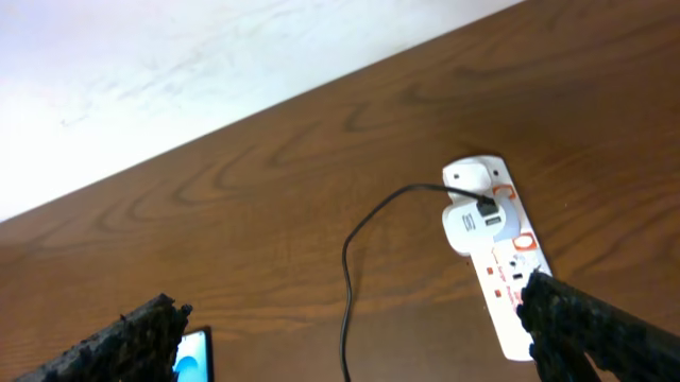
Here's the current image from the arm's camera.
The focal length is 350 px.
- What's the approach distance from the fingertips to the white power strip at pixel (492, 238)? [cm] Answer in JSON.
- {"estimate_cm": 20.5}
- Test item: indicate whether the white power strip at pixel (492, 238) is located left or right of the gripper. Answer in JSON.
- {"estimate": "right"}
